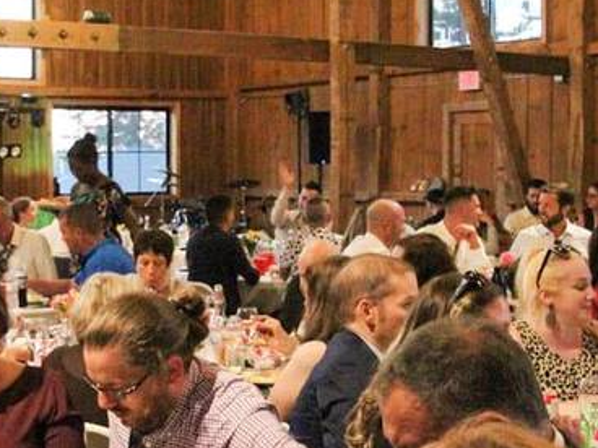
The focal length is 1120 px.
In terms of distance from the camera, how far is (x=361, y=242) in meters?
7.13

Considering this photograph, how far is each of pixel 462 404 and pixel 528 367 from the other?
182 millimetres

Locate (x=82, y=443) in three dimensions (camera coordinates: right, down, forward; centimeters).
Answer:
(-62, 63, 321)

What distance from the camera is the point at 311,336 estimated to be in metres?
4.14

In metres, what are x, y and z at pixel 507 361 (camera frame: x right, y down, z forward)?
(0.39, 0.26, 2.19)

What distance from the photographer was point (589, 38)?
12.9 meters

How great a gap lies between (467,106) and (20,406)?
11.6 meters

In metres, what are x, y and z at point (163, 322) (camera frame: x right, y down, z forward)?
(-0.33, 0.24, 2.70)

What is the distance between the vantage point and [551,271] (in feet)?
13.6

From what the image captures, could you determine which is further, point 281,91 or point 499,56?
point 281,91

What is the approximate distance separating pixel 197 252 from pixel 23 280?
1212mm

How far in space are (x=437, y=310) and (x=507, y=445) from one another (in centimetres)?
216

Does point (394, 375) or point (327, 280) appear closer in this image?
point (394, 375)

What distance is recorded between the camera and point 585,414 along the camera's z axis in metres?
3.60

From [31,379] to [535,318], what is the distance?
6.40ft

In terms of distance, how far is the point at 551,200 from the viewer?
30.3ft

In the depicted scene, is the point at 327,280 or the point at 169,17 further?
the point at 169,17

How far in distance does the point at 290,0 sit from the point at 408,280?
13.8 m

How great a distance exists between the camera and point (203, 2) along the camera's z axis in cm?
1791

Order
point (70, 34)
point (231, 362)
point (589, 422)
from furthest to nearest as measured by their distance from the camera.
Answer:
point (70, 34)
point (231, 362)
point (589, 422)

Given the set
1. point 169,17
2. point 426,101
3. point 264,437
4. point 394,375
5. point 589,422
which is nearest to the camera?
point 394,375

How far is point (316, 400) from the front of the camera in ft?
11.4

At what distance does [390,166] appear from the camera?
50.7ft
